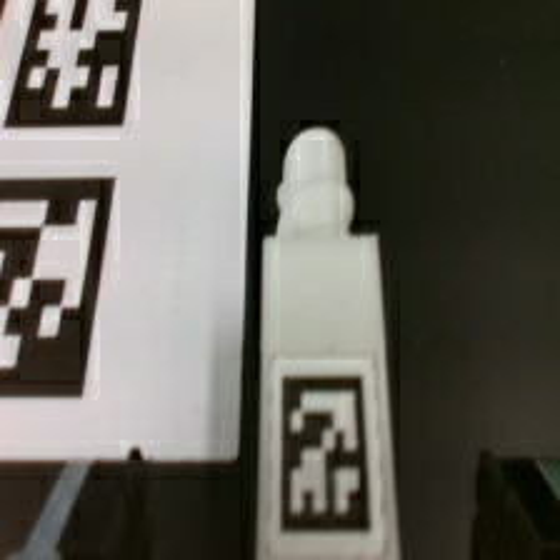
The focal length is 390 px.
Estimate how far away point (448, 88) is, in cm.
15.7
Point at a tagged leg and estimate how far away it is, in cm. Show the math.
Position in the image: (318, 351)
Opposite edges: (261, 343), (383, 343)
Span in pixels = 383 - 261 = 122 px
Actual span ≈ 3.0 cm
Distance = focal length × actual span / span in pixels = 390 × 3.0 / 122 = 9.6 cm
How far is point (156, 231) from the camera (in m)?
0.14
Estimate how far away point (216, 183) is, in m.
0.15
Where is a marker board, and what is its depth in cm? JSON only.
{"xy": [126, 251], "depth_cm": 13.8}
